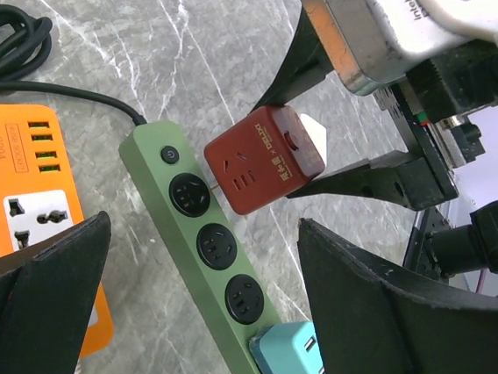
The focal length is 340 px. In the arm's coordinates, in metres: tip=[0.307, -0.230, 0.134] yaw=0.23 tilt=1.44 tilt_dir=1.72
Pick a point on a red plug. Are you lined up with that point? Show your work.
Red plug: pixel (263, 157)
Going straight down, the gripper lands at: (113, 283)
Offset right in the image ≈ 0.051 m
Offset up in the image ≈ 0.064 m
Image right, in the arm's axes = (cos(yaw), sin(yaw)) = (cos(0.23), sin(0.23)) = (0.974, 0.228)
Image up, in the arm's axes = (-sin(yaw), cos(yaw)) = (-0.228, 0.974)
Move = offset right · image right + offset up · image up = 0.051 · (0.974, 0.228) + 0.064 · (-0.228, 0.974) = (0.035, 0.074) m
Goal = tip + move = (0.307, -0.230) + (0.035, 0.074) = (0.342, -0.156) m
Distance to move = √(0.035² + 0.074²) = 0.082 m
Lined up (within 0.02 m)? 0.082 ≥ 0.02, so no
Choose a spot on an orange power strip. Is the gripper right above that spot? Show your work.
Orange power strip: pixel (20, 177)
Going straight down, the gripper lands at: (113, 283)
Offset right in the image ≈ -0.074 m
Offset up in the image ≈ 0.043 m
Image right, in the arm's axes = (cos(yaw), sin(yaw)) = (cos(0.23), sin(0.23)) = (0.974, 0.228)
Image up, in the arm's axes = (-sin(yaw), cos(yaw)) = (-0.228, 0.974)
Move = offset right · image right + offset up · image up = -0.074 · (0.974, 0.228) + 0.043 · (-0.228, 0.974) = (-0.082, 0.025) m
Goal = tip + move = (0.307, -0.230) + (-0.082, 0.025) = (0.225, -0.205) m
Distance to move = √((-0.082)² + 0.025²) = 0.086 m
Lined up (within 0.02 m)? 0.086 ≥ 0.02, so no
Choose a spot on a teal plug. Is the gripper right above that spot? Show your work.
Teal plug: pixel (292, 362)
Going straight down, the gripper lands at: (113, 283)
Offset right in the image ≈ 0.102 m
Offset up in the image ≈ -0.046 m
Image right, in the arm's axes = (cos(yaw), sin(yaw)) = (cos(0.23), sin(0.23)) = (0.974, 0.228)
Image up, in the arm's axes = (-sin(yaw), cos(yaw)) = (-0.228, 0.974)
Move = offset right · image right + offset up · image up = 0.102 · (0.974, 0.228) + (-0.046) · (-0.228, 0.974) = (0.110, -0.022) m
Goal = tip + move = (0.307, -0.230) + (0.110, -0.022) = (0.417, -0.252) m
Distance to move = √(0.110² + (-0.022)²) = 0.112 m
Lined up (within 0.02 m)? 0.112 ≥ 0.02, so no
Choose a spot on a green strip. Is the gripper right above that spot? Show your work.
Green strip: pixel (141, 147)
Going straight down, the gripper lands at: (113, 283)
Offset right in the image ≈ -0.005 m, after correcting for the viewing angle (in raw pixels, the point is right of the landing spot)
Offset up in the image ≈ 0.095 m
Image right, in the arm's axes = (cos(yaw), sin(yaw)) = (cos(0.23), sin(0.23)) = (0.974, 0.228)
Image up, in the arm's axes = (-sin(yaw), cos(yaw)) = (-0.228, 0.974)
Move = offset right · image right + offset up · image up = -0.005 · (0.974, 0.228) + 0.095 · (-0.228, 0.974) = (-0.027, 0.091) m
Goal = tip + move = (0.307, -0.230) + (-0.027, 0.091) = (0.280, -0.139) m
Distance to move = √((-0.027)² + 0.091²) = 0.095 m
Lined up (within 0.02 m)? 0.095 ≥ 0.02, so no
